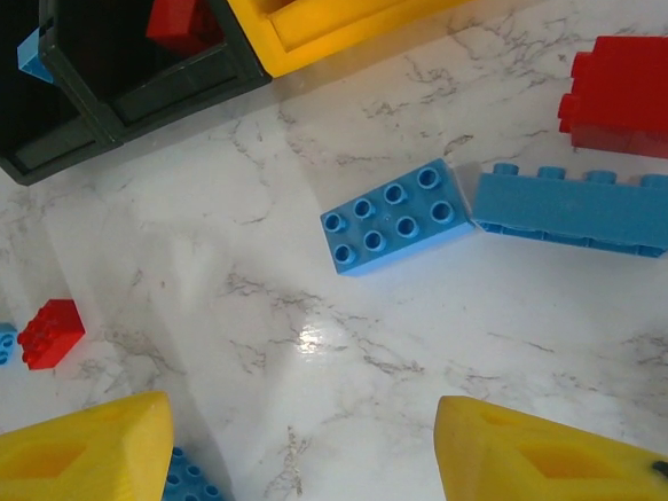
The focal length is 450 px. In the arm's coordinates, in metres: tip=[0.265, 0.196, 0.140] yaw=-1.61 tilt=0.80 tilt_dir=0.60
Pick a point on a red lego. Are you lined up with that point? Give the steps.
Red lego: pixel (621, 93)
Spot straight below the gripper: (456, 370)
Error right in the picture ≈ 0.069 m
Error up in the picture ≈ 0.098 m
Picture right, in the arm's axes = (cos(yaw), sin(yaw)) = (cos(-1.61), sin(-1.61)) = (-0.039, -0.999)
Picture up, in the arm's axes = (-sin(yaw), cos(yaw)) = (0.999, -0.039)
Move = error right × picture right + error up × picture up = 0.069 × (-0.039, -0.999) + 0.098 × (0.999, -0.039) = (0.095, -0.073) m
New position = tip + move = (0.265, 0.196) + (0.095, -0.073) = (0.360, 0.123) m
Distance to move = √(0.095² + (-0.073)²) = 0.120 m
Lined up (within 0.02 m)? 0.120 ≥ 0.02, so no
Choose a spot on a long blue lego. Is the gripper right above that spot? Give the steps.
Long blue lego: pixel (571, 208)
Spot straight below the gripper: (456, 370)
Error right in the picture ≈ 0.051 m
Error up in the picture ≈ 0.060 m
Picture right, in the arm's axes = (cos(yaw), sin(yaw)) = (cos(-1.61), sin(-1.61)) = (-0.039, -0.999)
Picture up, in the arm's axes = (-sin(yaw), cos(yaw)) = (0.999, -0.039)
Move = error right × picture right + error up × picture up = 0.051 × (-0.039, -0.999) + 0.060 × (0.999, -0.039) = (0.058, -0.053) m
New position = tip + move = (0.265, 0.196) + (0.058, -0.053) = (0.323, 0.143) m
Distance to move = √(0.058² + (-0.053)²) = 0.079 m
Lined up (within 0.02 m)? 0.079 ≥ 0.02, so no
